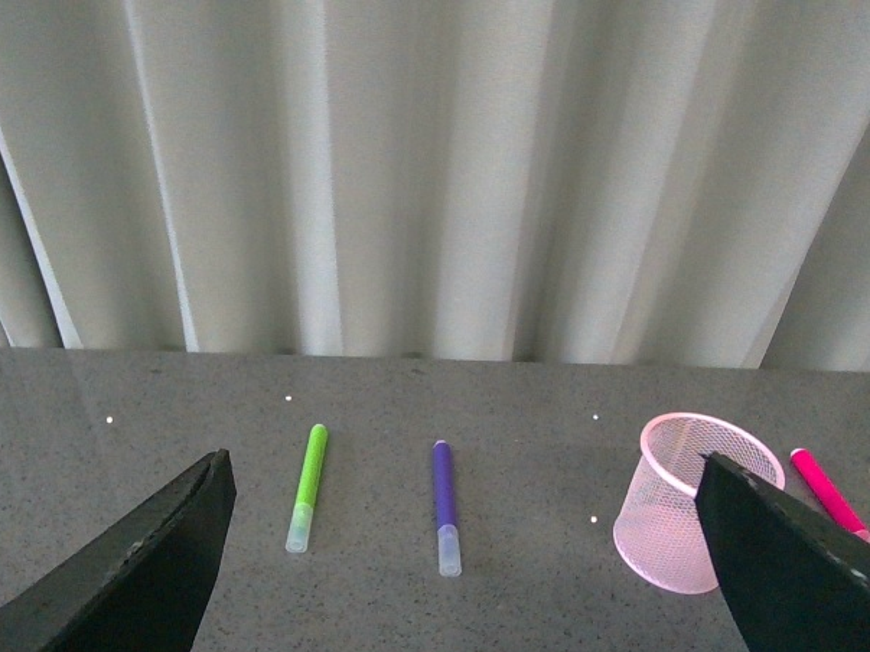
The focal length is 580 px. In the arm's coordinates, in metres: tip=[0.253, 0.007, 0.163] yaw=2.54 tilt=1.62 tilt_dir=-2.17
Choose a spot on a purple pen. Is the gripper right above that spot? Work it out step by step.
Purple pen: at (445, 505)
Going straight down, the gripper lands: below the picture
Gap right in the picture ≈ 0.029 m
Gap up in the picture ≈ 0.269 m
Picture right, in the arm's axes = (cos(yaw), sin(yaw)) = (cos(2.54), sin(2.54)) = (-0.824, 0.566)
Picture up, in the arm's axes = (-sin(yaw), cos(yaw)) = (-0.566, -0.824)
Move = gap right × picture right + gap up × picture up = 0.029 × (-0.824, 0.566) + 0.269 × (-0.566, -0.824) = (-0.176, -0.205) m
New position = tip + move = (0.253, 0.007) + (-0.176, -0.205) = (0.077, -0.198) m
Length of the move = √((-0.176)² + (-0.205)²) = 0.270 m
Lined up (within 0.02 m)? 0.270 ≥ 0.02, so no
